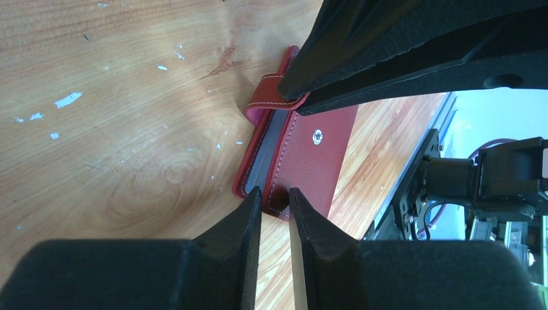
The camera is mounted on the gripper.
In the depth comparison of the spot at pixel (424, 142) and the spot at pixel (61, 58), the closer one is the spot at pixel (61, 58).
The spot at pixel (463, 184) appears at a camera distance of 0.351 m.
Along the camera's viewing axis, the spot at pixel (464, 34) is 0.088 m out.
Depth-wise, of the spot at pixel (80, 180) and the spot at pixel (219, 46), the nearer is the spot at pixel (80, 180).
